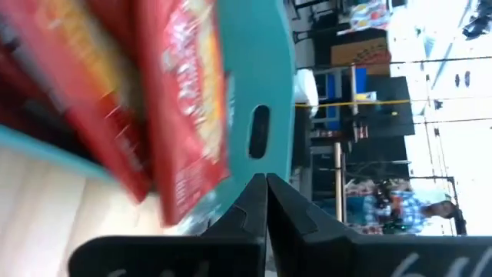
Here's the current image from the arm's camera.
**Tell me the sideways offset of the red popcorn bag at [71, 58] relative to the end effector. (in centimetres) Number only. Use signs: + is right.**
-8.2

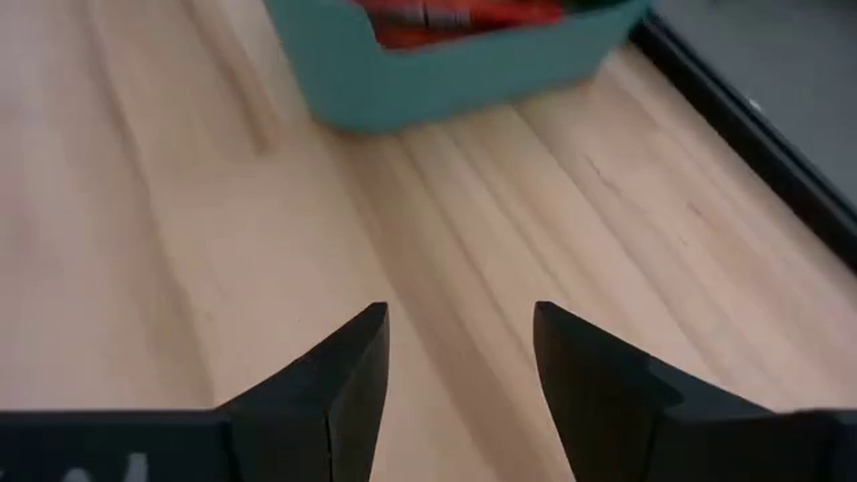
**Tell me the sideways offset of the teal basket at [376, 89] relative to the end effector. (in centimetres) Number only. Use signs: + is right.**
-3.8

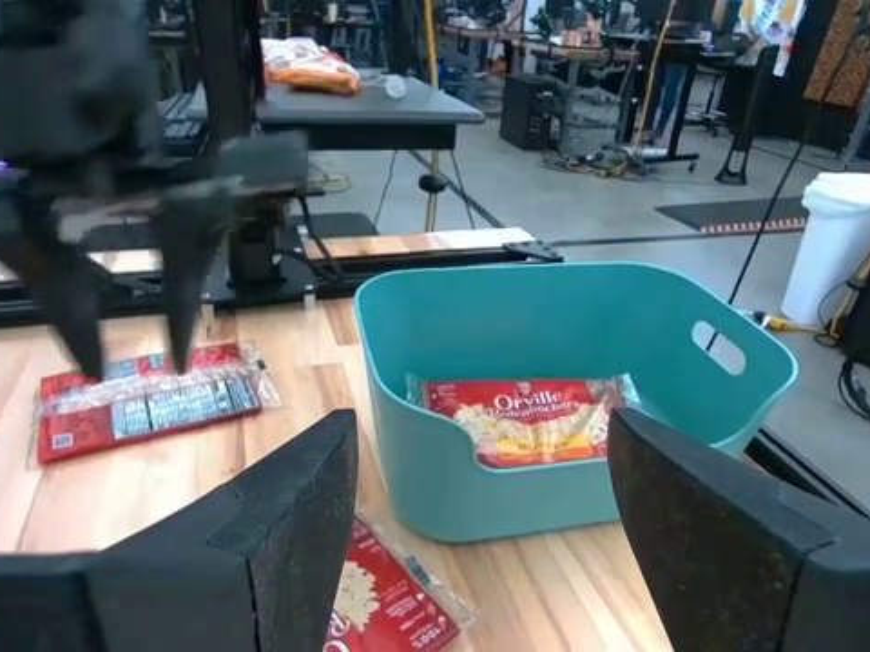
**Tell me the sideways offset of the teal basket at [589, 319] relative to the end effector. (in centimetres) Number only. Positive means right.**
12.6

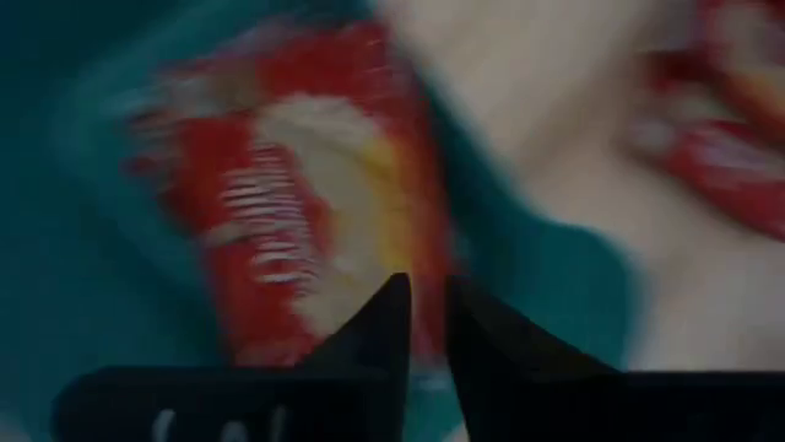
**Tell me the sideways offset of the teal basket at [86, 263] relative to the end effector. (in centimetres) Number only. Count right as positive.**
-15.7

